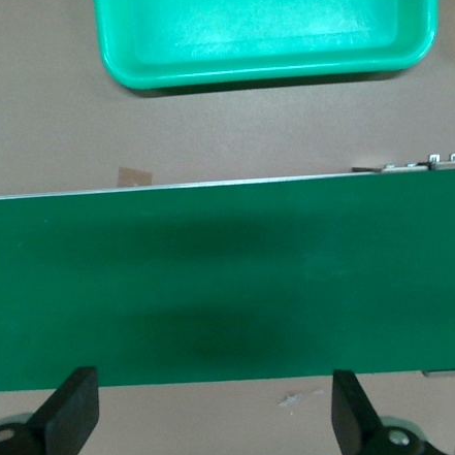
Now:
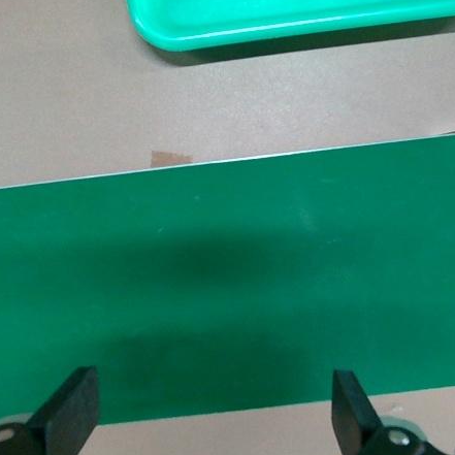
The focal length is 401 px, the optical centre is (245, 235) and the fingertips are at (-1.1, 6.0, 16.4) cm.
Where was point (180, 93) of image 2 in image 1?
[143, 120]
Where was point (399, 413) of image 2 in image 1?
[320, 395]
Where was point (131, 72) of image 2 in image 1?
[102, 101]
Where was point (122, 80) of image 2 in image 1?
[95, 107]
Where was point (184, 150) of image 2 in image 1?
[146, 167]
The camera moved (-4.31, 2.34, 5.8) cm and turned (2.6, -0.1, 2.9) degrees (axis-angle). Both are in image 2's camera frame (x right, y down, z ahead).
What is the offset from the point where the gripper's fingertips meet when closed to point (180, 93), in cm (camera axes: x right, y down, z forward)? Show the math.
Match in image 1: (143, 120)
Lens distortion: small
Without the rotation = (143, 120) rotated by (-2.6, 0.1, -2.9) degrees = (140, 145)
Disparity in y = 145 - 93 = 52 px
Pixels from centre = 145 - 235 = -90 px
Depth = (focal length · move down - pixels from centre · move ahead) / disparity = (401 · 2.34 - (-90) · 5.8) / 52 = (938.34 - (-522)) / 52 = 1460.34 / 52 = 28.1 cm
Right of the camera = (x - centre x) · depth / focal length = (180 - 245) · 28.1 / 401 = -4.6 cm
Down from the camera = (y - centre y) · depth / focal length = (93 - 235) · 28.1 / 401 = -10.0 cm
From the fingertips = (right, down, depth) - fingertips = (-4.6, -10.0, 28.1) - (-1.1, 6.0, 16.4) = (-3.5, -16.0, 11.7) cm
Between the fingers? no
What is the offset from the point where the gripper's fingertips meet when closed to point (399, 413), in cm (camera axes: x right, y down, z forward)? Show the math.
Match in image 1: (320, 395)
Lens distortion: small
Without the rotation = (320, 395) rotated by (-2.6, 0.1, -2.9) degrees = (331, 412)
Disparity in x = 331 - 399 = -68 px
Pixels from centre = 331 - 245 = 86 px
Depth = (focal length · move right - pixels from centre · move ahead) / disparity = (401 · (-4.31) - 86 · 5.8) / (-68) = (-1728.31 - 498.8) / (-68) = -2227.11 / (-68) = 32.8 cm
Right of the camera ≈ 12.8 cm
Down from the camera ≈ 14.7 cm
From the fingertips = (right, down, depth) - fingertips = (12.8, 14.7, 32.8) - (-1.1, 6.0, 16.4) = (13.9, 8.7, 16.4) cm
Between the fingers? no
